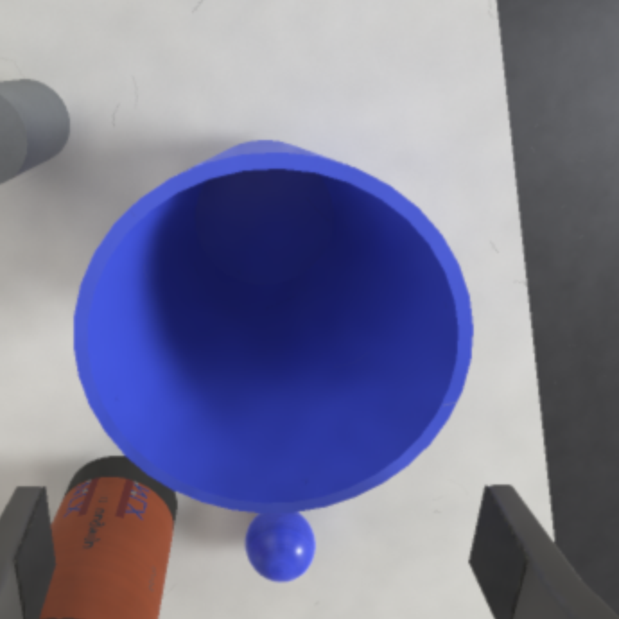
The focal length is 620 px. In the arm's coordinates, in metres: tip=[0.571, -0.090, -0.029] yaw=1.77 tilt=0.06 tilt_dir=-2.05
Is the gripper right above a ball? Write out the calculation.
Ball: pixel (280, 546)
Where the gripper would land: (265, 511)
Error right in the picture ≈ 0.010 m
Error up in the picture ≈ -0.091 m
Picture right, in the arm's axes = (cos(yaw), sin(yaw)) = (cos(1.77), sin(1.77)) = (-0.198, 0.980)
Picture up, in the arm's axes = (-sin(yaw), cos(yaw)) = (-0.980, -0.198)
Move = error right * picture right + error up * picture up = 0.010 * (-0.198, 0.980) + (-0.091) * (-0.980, -0.198) = (0.087, 0.028) m
New position = tip + move = (0.571, -0.090) + (0.087, 0.028) = (0.658, -0.062) m
Distance to move = sqrt(0.087^2 + 0.028^2) = 0.091 m
Lined up (within 0.02 m)? 0.091 >= 0.02, so no
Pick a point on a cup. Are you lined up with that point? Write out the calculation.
Cup: pixel (273, 331)
Where the gripper would land: (265, 511)
Error right in the picture ≈ 0.003 m
Error up in the picture ≈ 0.012 m
Picture right, in the arm's axes = (cos(yaw), sin(yaw)) = (cos(1.77), sin(1.77)) = (-0.198, 0.980)
Picture up, in the arm's axes = (-sin(yaw), cos(yaw)) = (-0.980, -0.198)
Move = error right * picture right + error up * picture up = 0.003 * (-0.198, 0.980) + 0.012 * (-0.980, -0.198) = (-0.012, 0.001) m
New position = tip + move = (0.571, -0.090) + (-0.012, 0.001) = (0.559, -0.089) m
Distance to move = sqrt((-0.012)^2 + 0.001^2) = 0.012 m
Lined up (within 0.02 m)? 0.012 < 0.02, so yes
